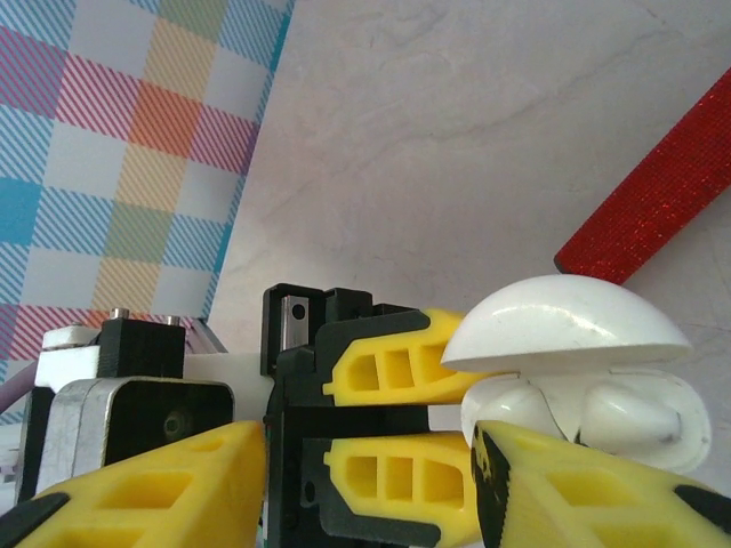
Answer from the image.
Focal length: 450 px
Depth-wise, how much farther is the surface at (x=141, y=208) than the surface at (x=62, y=353)?
(a) 88 centimeters
(b) 34 centimeters
(c) 54 centimeters
c

Please compare the surface at (x=342, y=148) and the surface at (x=340, y=335) and say which is nearer to the camera.
(a) the surface at (x=342, y=148)
(b) the surface at (x=340, y=335)
b

What distance is there between the surface at (x=435, y=277) and the surface at (x=62, y=353)?
(a) 30 centimeters
(b) 15 centimeters
a

Say which is nearer to the lens: the surface at (x=634, y=228) or the surface at (x=435, y=277).
(a) the surface at (x=634, y=228)
(b) the surface at (x=435, y=277)
a

Could you tell me how far apart the surface at (x=634, y=228) and the surface at (x=141, y=208) really are?
(a) 110 centimeters
(b) 65 centimeters
b

Please determine how far apart the surface at (x=340, y=335) and the surface at (x=342, y=148) are.
(a) 41 centimeters
(b) 19 centimeters
a

